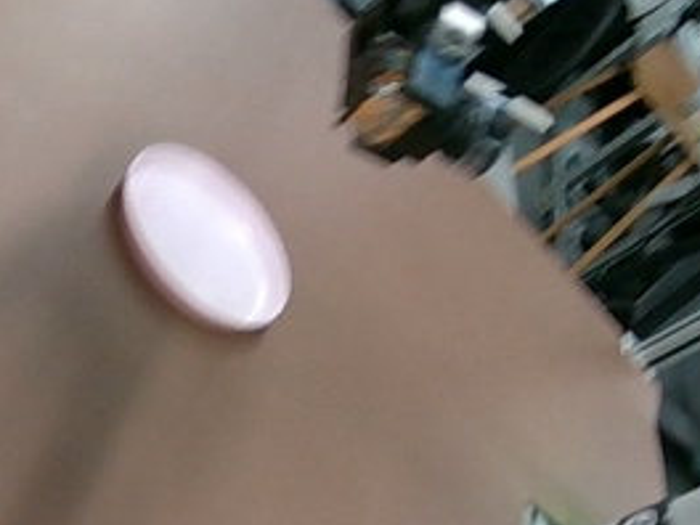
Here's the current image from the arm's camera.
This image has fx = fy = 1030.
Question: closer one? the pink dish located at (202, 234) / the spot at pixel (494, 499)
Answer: Should be the pink dish located at (202, 234).

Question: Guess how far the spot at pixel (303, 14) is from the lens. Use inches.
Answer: 57.7in from the camera.

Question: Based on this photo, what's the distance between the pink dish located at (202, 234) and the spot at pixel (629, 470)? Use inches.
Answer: I'd say 31.2in.

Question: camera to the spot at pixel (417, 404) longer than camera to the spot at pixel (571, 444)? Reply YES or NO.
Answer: NO

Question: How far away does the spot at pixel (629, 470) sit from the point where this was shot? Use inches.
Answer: I'd estimate 57.0in.

